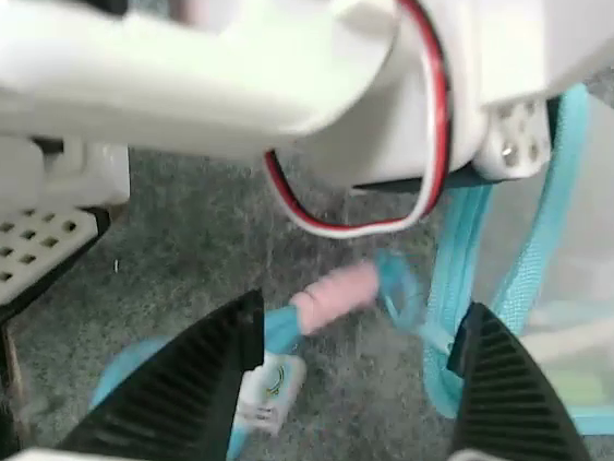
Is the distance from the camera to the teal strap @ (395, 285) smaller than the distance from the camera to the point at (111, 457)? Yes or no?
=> no
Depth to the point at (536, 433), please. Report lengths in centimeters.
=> The depth is 8.4 centimeters.
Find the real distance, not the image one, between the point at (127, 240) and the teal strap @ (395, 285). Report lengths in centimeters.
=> roughly 12.7 centimeters
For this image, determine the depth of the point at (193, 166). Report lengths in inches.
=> 8.9 inches.
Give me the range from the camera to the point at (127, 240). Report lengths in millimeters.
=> 219 millimeters from the camera.
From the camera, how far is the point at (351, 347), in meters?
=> Around 0.236 meters.
